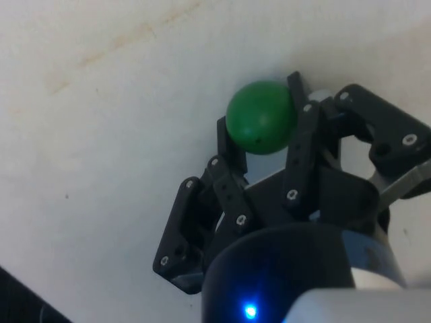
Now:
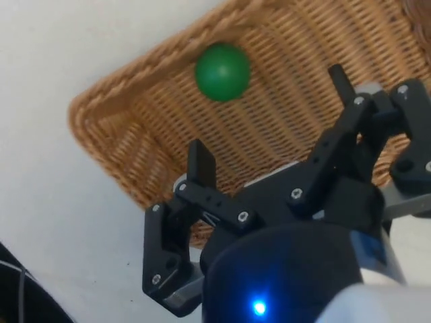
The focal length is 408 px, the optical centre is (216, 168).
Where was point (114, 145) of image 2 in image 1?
out of view
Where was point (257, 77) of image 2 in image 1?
out of view
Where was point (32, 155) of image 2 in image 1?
out of view
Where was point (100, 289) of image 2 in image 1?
out of view
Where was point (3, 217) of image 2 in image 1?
out of view
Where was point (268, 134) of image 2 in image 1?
out of view
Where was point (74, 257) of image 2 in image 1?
out of view
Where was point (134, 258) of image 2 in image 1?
out of view
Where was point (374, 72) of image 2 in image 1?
out of view
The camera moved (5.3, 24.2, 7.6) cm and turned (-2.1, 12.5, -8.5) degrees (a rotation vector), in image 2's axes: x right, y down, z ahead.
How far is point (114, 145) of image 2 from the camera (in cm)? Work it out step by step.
Same point in image 1: out of view, so can't triangulate
Estimated depth: about 36.3 cm
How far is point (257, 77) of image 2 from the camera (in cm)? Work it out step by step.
Same point in image 1: out of view, so can't triangulate
Estimated depth: about 34.2 cm
